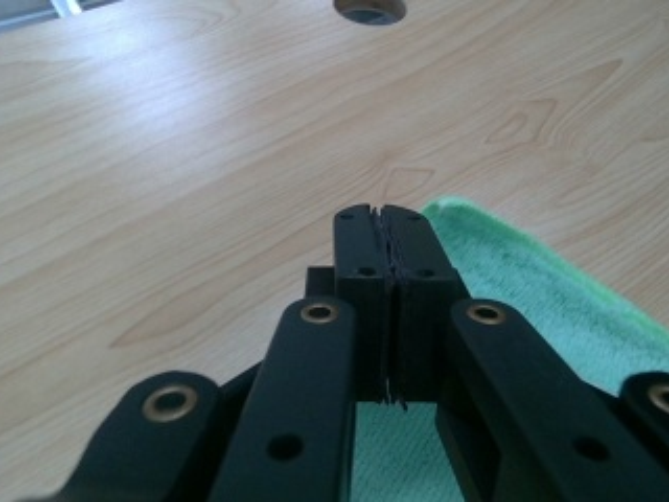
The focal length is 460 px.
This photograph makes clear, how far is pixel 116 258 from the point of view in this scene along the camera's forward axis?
0.18 metres

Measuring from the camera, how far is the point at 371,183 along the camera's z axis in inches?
8.36

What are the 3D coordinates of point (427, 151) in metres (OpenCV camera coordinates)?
(0.047, -0.050, 0.226)

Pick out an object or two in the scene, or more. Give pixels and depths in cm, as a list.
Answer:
- cloth (573, 304): 17.1 cm

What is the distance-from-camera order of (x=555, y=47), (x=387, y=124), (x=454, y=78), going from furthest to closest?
(x=555, y=47)
(x=454, y=78)
(x=387, y=124)

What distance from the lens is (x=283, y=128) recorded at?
0.23m

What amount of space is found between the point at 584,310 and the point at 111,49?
27.4 centimetres

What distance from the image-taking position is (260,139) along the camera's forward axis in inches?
8.83

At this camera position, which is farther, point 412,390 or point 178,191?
point 178,191

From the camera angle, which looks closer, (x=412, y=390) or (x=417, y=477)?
(x=412, y=390)

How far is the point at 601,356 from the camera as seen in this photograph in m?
0.17

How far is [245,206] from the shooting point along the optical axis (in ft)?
0.66

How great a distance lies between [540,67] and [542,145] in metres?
0.07

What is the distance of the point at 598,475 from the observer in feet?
0.15

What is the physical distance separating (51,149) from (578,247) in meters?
0.24

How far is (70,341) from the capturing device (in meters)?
0.16

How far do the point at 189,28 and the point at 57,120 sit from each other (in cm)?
9.7

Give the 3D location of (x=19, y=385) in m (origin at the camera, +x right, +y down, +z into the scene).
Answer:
(-0.106, 0.045, 0.154)
